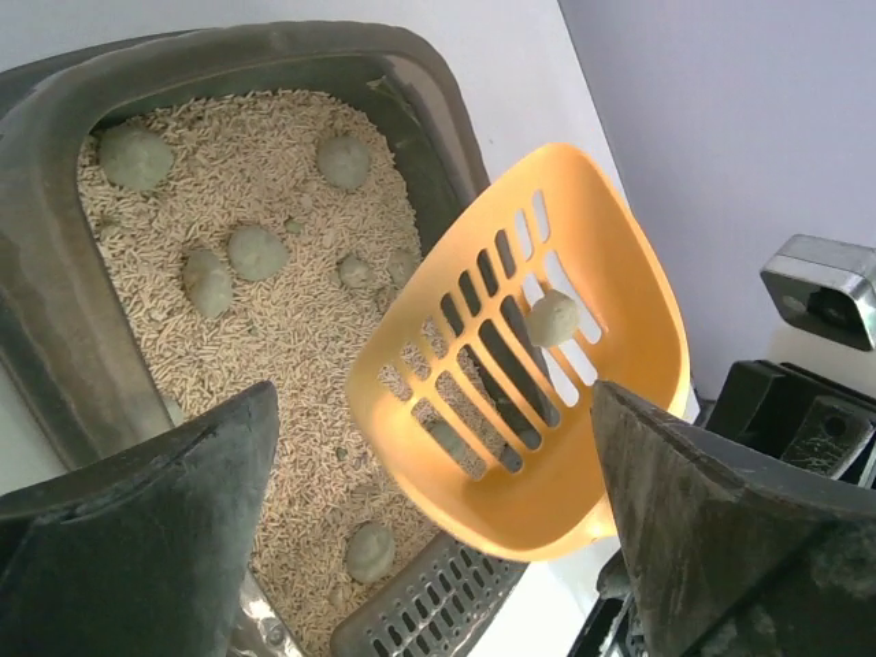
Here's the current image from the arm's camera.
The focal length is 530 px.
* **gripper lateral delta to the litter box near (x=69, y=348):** left: 125 millimeters
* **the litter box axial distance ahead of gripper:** 30 millimeters
